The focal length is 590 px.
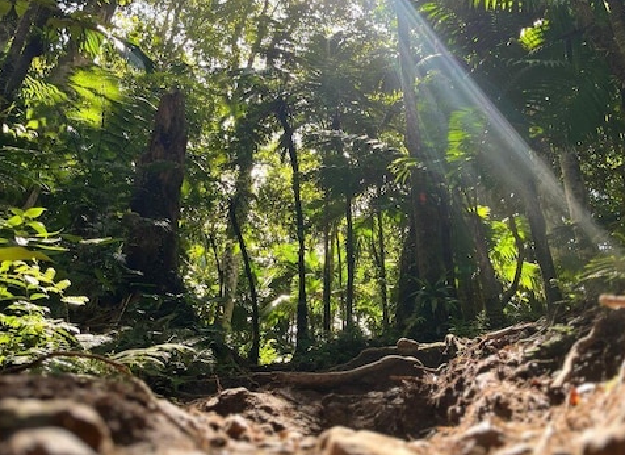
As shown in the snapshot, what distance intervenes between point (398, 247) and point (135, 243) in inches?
417

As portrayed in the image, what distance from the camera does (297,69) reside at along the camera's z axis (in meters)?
11.5

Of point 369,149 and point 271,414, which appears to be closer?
point 271,414

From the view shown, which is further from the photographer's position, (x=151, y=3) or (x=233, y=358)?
(x=151, y=3)

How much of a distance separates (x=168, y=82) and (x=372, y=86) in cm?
431

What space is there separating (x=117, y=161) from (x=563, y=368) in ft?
27.7

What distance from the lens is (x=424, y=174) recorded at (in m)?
8.50

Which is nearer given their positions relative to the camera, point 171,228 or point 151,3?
point 171,228

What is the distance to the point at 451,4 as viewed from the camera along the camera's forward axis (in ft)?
29.4

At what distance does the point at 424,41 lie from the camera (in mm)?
8989

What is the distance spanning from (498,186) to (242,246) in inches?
171

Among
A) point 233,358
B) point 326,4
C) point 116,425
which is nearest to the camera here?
point 116,425

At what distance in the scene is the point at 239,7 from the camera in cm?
1595

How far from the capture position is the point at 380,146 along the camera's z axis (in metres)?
9.94

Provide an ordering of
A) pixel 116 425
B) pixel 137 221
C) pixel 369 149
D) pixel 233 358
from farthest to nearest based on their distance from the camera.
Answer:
pixel 369 149 > pixel 137 221 > pixel 233 358 > pixel 116 425

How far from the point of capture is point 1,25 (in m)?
9.84

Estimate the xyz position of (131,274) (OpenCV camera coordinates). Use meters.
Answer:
(-2.27, 0.58, 7.66)

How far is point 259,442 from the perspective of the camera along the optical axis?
2056mm

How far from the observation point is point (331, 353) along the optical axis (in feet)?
22.0

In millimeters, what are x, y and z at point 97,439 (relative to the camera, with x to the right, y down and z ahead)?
(-410, 407, 1178)

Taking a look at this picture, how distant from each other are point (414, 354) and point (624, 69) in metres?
2.68

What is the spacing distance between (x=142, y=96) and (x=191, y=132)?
1597 millimetres

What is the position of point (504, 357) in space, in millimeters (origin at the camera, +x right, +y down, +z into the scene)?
(1030, 689, 3076)
